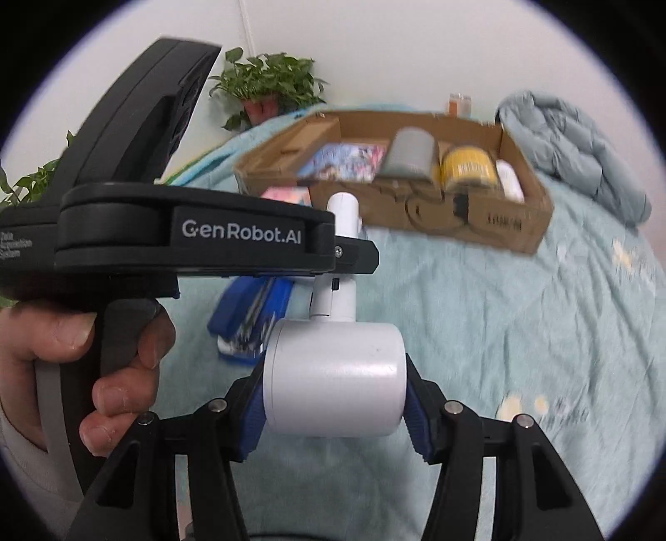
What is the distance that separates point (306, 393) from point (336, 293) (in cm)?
4.7

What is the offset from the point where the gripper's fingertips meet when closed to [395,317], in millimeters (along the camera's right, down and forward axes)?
(54, -13, 99)

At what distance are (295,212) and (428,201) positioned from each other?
217 mm

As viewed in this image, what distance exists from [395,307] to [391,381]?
0.485 ft

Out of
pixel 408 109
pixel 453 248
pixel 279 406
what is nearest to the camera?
pixel 279 406

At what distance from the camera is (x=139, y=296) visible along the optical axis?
0.079 meters

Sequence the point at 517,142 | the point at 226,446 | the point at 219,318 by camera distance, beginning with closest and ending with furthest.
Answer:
the point at 226,446 → the point at 219,318 → the point at 517,142

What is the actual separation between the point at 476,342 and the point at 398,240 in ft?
0.478

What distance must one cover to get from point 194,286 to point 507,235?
1.235ft

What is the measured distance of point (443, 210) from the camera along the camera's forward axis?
242mm

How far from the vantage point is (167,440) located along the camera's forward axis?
60 mm

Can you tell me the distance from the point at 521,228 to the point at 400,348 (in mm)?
229

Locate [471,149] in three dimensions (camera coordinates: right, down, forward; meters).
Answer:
(0.167, -0.174, 0.246)

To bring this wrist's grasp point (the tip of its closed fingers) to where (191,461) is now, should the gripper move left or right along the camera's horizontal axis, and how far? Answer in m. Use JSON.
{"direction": "left", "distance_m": 0.040}

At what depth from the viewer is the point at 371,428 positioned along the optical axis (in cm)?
9.4

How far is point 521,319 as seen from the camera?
20.1cm

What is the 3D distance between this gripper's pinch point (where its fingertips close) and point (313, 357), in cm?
3.6

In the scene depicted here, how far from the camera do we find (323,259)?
0.247ft

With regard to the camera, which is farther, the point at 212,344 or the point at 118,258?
the point at 212,344

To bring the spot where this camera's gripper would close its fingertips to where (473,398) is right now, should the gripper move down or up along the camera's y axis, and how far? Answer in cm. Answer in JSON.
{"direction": "down", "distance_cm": 4.9}

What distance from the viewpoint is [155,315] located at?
3.62 inches

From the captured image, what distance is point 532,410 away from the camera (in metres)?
0.147

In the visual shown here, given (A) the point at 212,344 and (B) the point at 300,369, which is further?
(A) the point at 212,344

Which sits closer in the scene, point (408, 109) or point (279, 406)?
point (279, 406)

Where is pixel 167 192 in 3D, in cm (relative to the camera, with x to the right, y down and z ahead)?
(-3.6, -2.2, 4.4)

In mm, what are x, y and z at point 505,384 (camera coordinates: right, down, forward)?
(142, 77, 169)

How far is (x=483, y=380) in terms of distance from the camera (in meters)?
0.177
